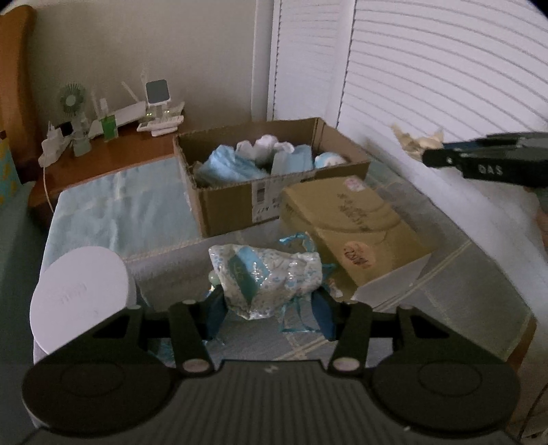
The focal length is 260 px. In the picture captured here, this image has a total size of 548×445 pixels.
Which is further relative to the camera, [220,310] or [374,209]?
[374,209]

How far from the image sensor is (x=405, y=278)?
205 millimetres

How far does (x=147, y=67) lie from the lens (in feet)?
2.147

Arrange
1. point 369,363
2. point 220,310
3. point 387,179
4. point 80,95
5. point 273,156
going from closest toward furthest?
point 220,310 → point 369,363 → point 273,156 → point 387,179 → point 80,95

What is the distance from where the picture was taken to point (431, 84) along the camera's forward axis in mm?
298

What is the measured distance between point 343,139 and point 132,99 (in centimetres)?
75.5

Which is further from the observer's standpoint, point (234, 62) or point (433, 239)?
point (234, 62)

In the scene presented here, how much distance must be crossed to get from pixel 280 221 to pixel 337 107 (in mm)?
383

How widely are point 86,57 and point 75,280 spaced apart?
2.739ft

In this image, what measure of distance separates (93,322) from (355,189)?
0.855 ft

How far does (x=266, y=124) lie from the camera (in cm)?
35.2

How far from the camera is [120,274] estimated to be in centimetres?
15.5

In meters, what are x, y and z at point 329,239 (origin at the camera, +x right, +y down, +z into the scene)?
(0.045, 0.008, 0.203)

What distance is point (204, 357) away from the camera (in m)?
0.063

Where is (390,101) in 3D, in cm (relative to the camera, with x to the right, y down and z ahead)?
(21.4, -23.3, 39.1)

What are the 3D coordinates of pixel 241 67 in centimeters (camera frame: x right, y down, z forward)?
(-11.7, -59.5, 80.5)

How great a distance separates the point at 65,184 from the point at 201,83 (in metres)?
0.586

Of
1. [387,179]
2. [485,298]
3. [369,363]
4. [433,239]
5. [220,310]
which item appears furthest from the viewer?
[387,179]

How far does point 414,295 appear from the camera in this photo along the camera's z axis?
23.2 centimetres

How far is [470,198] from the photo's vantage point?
300mm

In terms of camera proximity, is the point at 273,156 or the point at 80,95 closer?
the point at 273,156

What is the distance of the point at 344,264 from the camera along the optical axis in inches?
7.26

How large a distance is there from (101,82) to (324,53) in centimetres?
70.4
